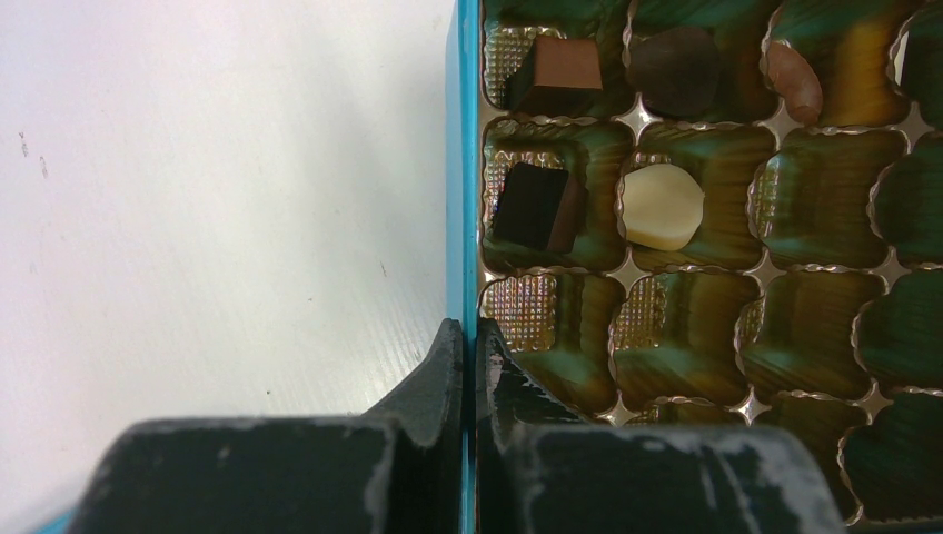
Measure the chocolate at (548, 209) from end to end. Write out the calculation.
True size ≈ 3.7 cm
Edges: (499, 197), (583, 218)
Size in the image = √((583 - 499)² + (218 - 197)²) = 87 px
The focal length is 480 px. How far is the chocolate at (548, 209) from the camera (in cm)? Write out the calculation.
Distance = focal length · true size / size in the image = 480 · 3.7 / 87 = 20.4 cm
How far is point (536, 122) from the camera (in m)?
0.202
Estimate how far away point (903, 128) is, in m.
0.189
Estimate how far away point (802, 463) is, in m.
0.032
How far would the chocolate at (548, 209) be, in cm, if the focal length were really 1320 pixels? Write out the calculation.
Distance = focal length · true size / size in the image = 1320 · 3.7 / 87 = 56.1 cm
